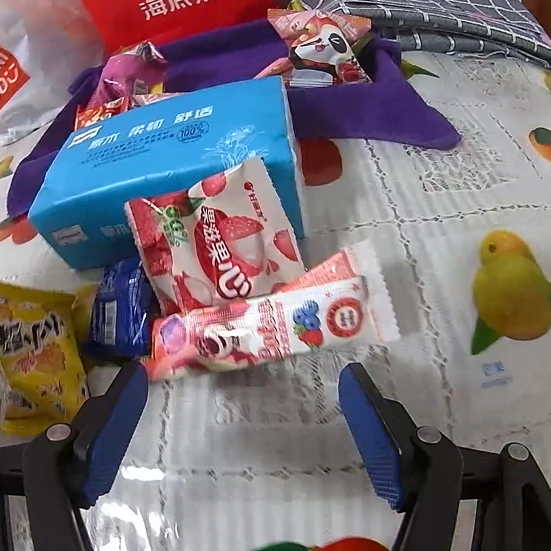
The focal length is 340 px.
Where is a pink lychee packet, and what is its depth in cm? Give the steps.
Position in the image: (219, 241)
Opposite edges: (143, 267), (287, 216)
Apparent size = sqrt((287 - 143)^2 + (267 - 216)^2) = 153 px
Real size ≈ 6.9 cm
Distance from the camera = focal length * real size / apparent size = 340 * 6.9 / 153 = 15.3 cm
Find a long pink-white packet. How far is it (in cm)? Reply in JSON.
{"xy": [274, 323], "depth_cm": 12.2}
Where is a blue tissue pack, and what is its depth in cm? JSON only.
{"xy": [176, 166], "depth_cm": 14.2}
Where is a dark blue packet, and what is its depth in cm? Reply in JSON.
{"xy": [121, 307], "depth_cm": 15.6}
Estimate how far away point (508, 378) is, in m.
0.107
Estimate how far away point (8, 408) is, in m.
0.134
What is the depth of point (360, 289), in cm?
11.5
